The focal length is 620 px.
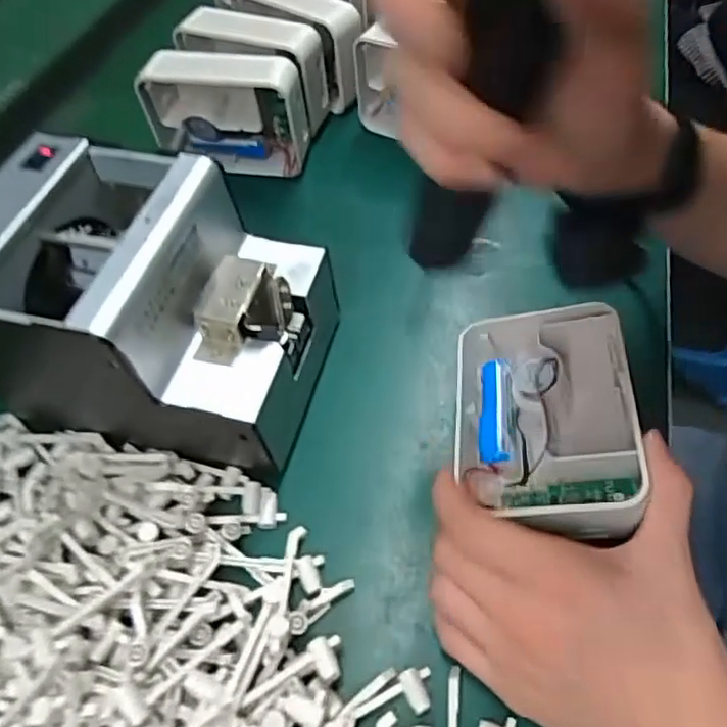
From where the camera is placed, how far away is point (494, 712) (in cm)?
33.3

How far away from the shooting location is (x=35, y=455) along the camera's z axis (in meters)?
0.419

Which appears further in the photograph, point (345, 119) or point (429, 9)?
point (345, 119)

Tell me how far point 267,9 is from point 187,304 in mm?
307

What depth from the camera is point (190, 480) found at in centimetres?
39.7

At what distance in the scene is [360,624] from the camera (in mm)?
356

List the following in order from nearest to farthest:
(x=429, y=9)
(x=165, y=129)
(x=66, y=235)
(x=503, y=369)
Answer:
(x=429, y=9)
(x=66, y=235)
(x=503, y=369)
(x=165, y=129)

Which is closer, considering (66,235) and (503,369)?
(66,235)

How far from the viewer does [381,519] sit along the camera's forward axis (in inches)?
15.23

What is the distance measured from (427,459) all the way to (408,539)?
4.9 cm

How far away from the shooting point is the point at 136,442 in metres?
0.412

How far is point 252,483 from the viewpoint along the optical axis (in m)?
0.392

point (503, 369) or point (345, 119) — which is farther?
point (345, 119)

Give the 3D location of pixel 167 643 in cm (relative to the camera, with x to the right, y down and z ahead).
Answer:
(-9.5, 13.4, 34.2)

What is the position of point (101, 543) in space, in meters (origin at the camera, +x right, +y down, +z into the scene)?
(-0.144, 0.095, 0.378)

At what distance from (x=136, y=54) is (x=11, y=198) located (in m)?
0.447

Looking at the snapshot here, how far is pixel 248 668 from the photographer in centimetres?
33.2

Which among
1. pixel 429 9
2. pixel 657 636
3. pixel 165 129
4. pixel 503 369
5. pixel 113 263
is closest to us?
pixel 429 9

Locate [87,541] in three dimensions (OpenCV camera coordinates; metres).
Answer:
(-0.150, 0.092, 0.372)

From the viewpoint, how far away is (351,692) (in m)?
0.338

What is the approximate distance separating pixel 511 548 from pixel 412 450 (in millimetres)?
120

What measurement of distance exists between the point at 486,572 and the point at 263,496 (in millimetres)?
145
